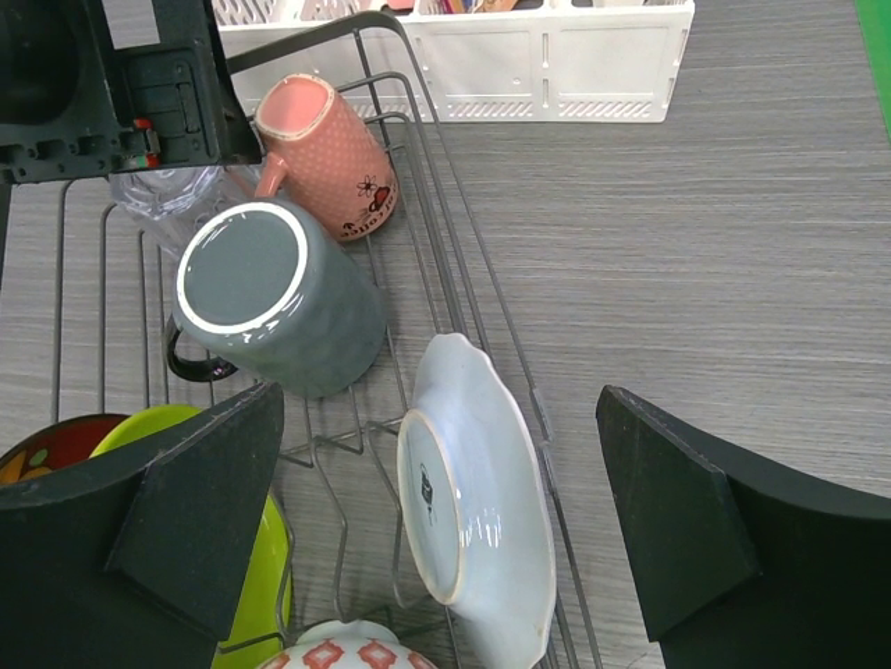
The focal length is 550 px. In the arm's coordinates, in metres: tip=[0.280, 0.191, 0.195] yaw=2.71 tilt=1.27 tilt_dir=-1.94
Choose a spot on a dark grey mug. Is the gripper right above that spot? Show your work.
Dark grey mug: at (273, 298)
Spot straight below the gripper: (471, 442)
Offset right in the image ≈ -0.093 m
Offset up in the image ≈ 0.071 m
Image right, in the arm's axes = (cos(yaw), sin(yaw)) = (cos(2.71), sin(2.71)) = (-0.908, 0.418)
Image up, in the arm's axes = (-sin(yaw), cos(yaw)) = (-0.418, -0.908)
Move = offset right × image right + offset up × image up = -0.093 × (-0.908, 0.418) + 0.071 × (-0.418, -0.908) = (0.055, -0.103) m
Goal = tip + move = (0.280, 0.191) + (0.055, -0.103) = (0.335, 0.088) m
Length of the move = √(0.055² + (-0.103)²) = 0.117 m
Lined up (within 0.02 m)? 0.117 ≥ 0.02, so no
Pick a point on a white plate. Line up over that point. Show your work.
White plate: at (478, 526)
Spot straight below the gripper: (471, 442)
Offset right in the image ≈ 0.001 m
Offset up in the image ≈ -0.029 m
Image right, in the arm's axes = (cos(yaw), sin(yaw)) = (cos(2.71), sin(2.71)) = (-0.908, 0.418)
Image up, in the arm's axes = (-sin(yaw), cos(yaw)) = (-0.418, -0.908)
Move = offset right × image right + offset up × image up = 0.001 × (-0.908, 0.418) + (-0.029) × (-0.418, -0.908) = (0.011, 0.027) m
Goal = tip + move = (0.280, 0.191) + (0.011, 0.027) = (0.291, 0.218) m
Length of the move = √(0.011² + 0.027²) = 0.029 m
Lined up to begin with (within 0.02 m)? 0.029 ≥ 0.02, so no
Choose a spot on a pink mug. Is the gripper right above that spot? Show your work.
Pink mug: at (329, 160)
Spot straight below the gripper: (471, 442)
Offset right in the image ≈ -0.080 m
Offset up in the image ≈ 0.161 m
Image right, in the arm's axes = (cos(yaw), sin(yaw)) = (cos(2.71), sin(2.71)) = (-0.908, 0.418)
Image up, in the arm's axes = (-sin(yaw), cos(yaw)) = (-0.418, -0.908)
Move = offset right × image right + offset up × image up = -0.080 × (-0.908, 0.418) + 0.161 × (-0.418, -0.908) = (0.005, -0.180) m
Goal = tip + move = (0.280, 0.191) + (0.005, -0.180) = (0.285, 0.011) m
Length of the move = √(0.005² + (-0.180)²) = 0.180 m
Lined up (within 0.02 m)? 0.180 ≥ 0.02, so no
